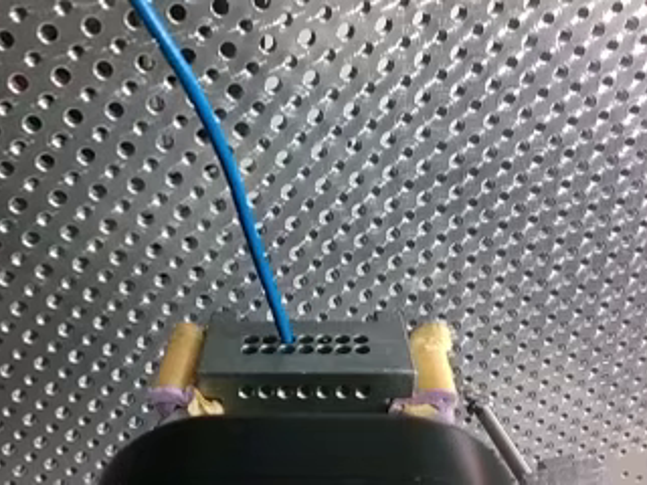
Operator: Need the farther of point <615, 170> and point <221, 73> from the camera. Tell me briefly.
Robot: Point <615, 170> is more distant.
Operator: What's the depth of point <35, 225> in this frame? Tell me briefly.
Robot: Maybe 31.8 cm.
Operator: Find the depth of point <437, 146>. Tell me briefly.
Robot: It's about 35.3 cm away.
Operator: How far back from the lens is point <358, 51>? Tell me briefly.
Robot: Depth: 31.7 cm.
